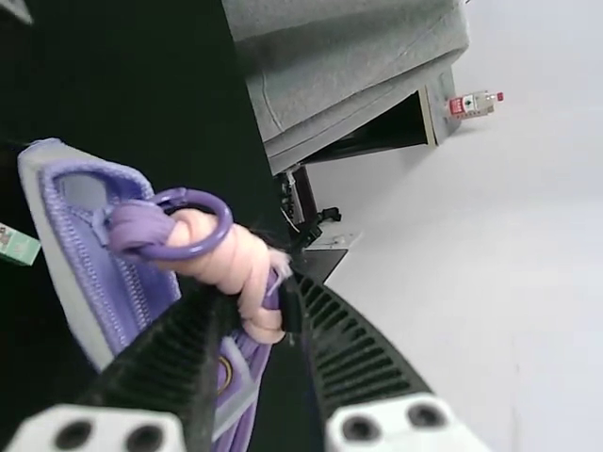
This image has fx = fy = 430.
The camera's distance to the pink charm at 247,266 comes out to 12.3 centimeters.
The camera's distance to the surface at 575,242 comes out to 113.1 centimeters.
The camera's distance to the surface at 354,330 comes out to 10.6 centimeters.
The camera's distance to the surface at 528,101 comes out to 160.8 centimeters.
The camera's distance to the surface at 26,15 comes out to 30.9 centimeters.
